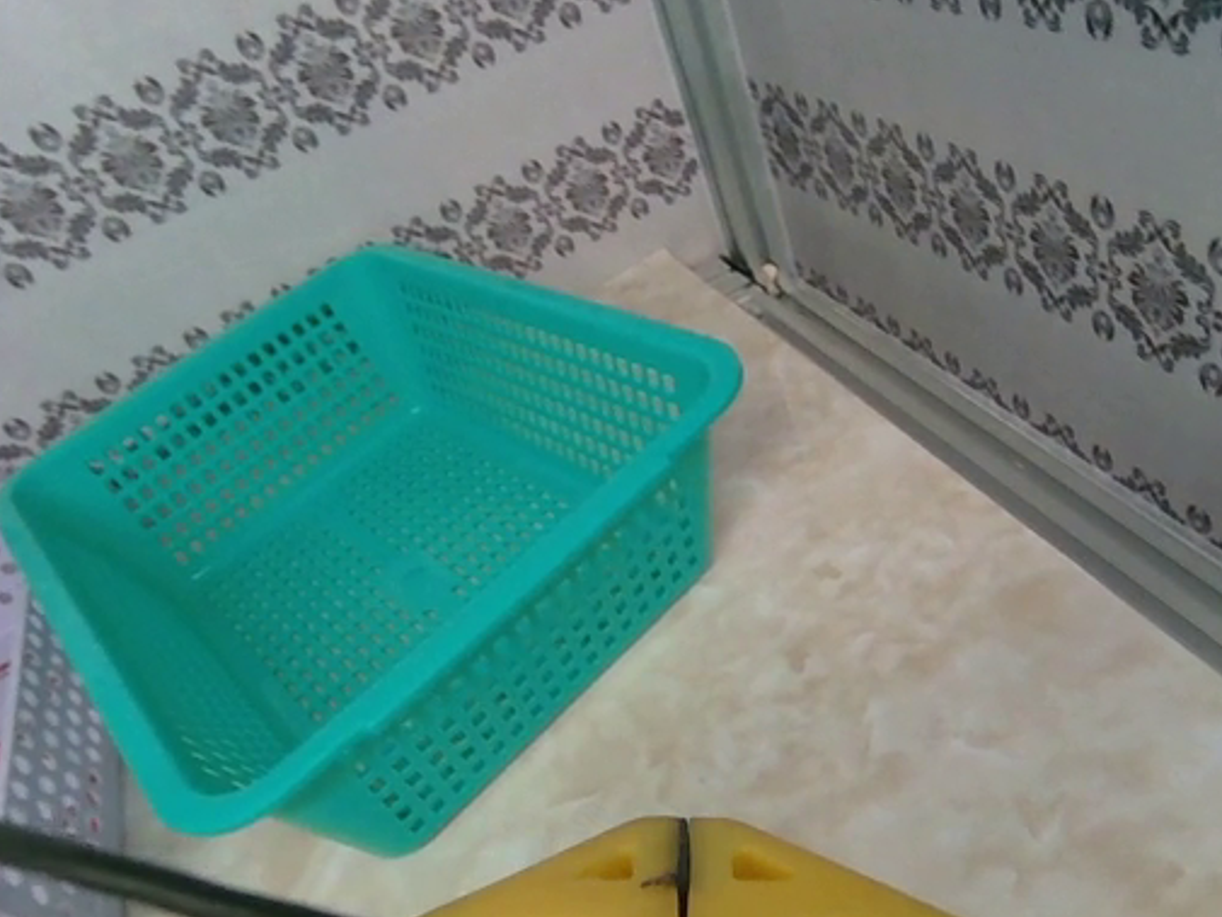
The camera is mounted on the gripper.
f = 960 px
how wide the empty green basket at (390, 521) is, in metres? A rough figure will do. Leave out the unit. 0.27
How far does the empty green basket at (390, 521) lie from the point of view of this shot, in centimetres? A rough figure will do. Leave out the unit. 55
